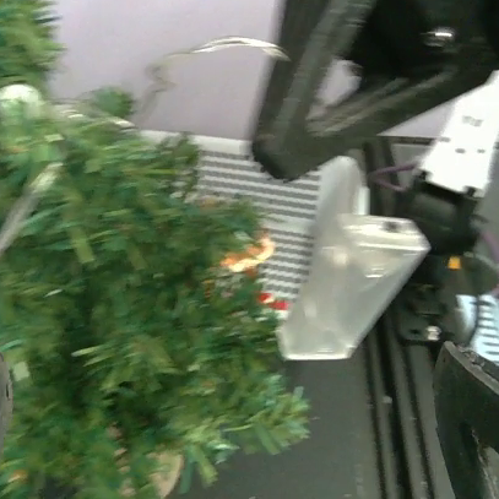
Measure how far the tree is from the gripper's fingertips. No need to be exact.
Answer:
The straight-line distance between the gripper tips and the tree is 10cm.
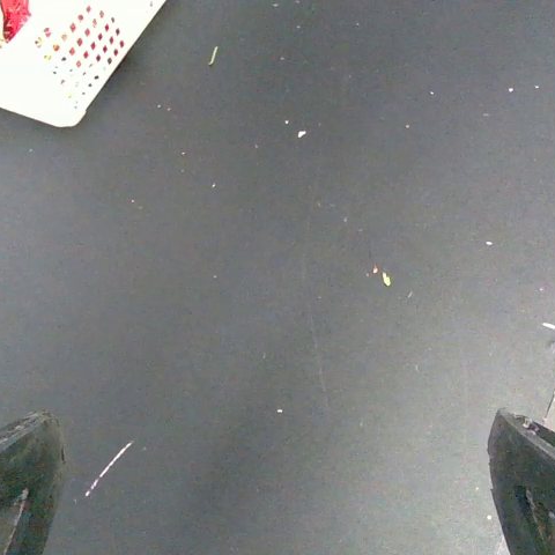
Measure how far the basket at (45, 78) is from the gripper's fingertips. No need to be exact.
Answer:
The straight-line distance between the gripper tips and the basket is 36cm.
